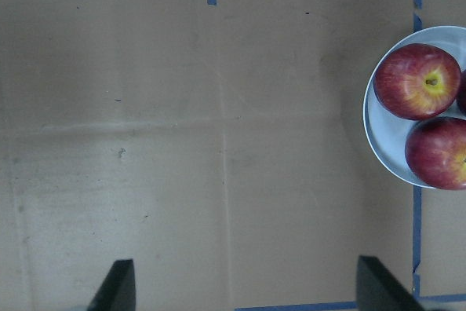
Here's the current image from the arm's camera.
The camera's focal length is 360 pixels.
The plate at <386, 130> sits 0.42 m from the camera.
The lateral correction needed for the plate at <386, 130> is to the right.
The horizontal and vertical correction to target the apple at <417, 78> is 0.18 m right and 0.09 m up.
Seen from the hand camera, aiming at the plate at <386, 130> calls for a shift up.
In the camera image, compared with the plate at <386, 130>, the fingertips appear lower.
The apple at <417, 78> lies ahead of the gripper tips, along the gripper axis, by 0.21 m.
